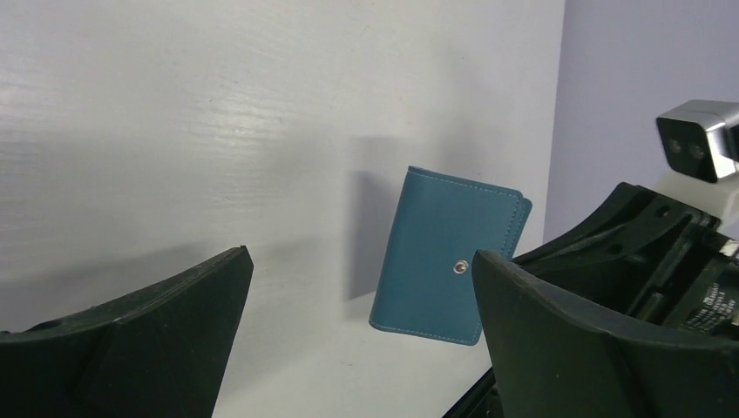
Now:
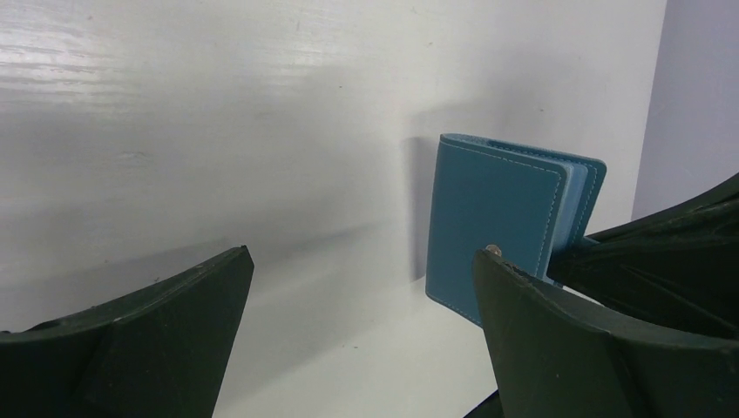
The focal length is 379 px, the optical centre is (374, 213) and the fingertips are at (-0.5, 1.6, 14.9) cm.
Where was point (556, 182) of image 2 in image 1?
[515, 204]
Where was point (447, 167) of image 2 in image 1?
[413, 193]
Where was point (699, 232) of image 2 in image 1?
[594, 252]
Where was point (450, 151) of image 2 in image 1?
[416, 179]
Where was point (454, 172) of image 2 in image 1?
[420, 197]
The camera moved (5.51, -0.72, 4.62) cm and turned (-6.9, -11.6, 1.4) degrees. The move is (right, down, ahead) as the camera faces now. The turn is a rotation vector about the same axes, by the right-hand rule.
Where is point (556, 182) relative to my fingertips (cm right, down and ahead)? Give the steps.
Same point in image 1: (515, 204)
Lens distortion: small
With the camera's turn undone = (515, 204) rotated by (6.9, 11.6, -1.4) degrees = (612, 150)
Parallax in x = 612 - 556 = 56 px
Pixels from centre = 612 - 374 = 238 px
Depth = (focal length * move right - pixels from centre * move ahead) / parallax = (379 * 5.51 - 238 * 4.62) / 56 = (2088.29 - 1099.56) / 56 = 988.73 / 56 = 17.7 cm
Right of the camera = (x - centre x) * depth / focal length = (556 - 374) * 17.7 / 379 = 8.5 cm
Down from the camera = (y - centre y) * depth / focal length = (182 - 213) * 17.7 / 379 = -1.4 cm
From the fingertips = (right, down, depth) - fingertips = (8.5, -1.4, 17.7) - (-0.5, 1.6, 14.9) = (9.0, -3.0, 2.8) cm
Between the fingers? no
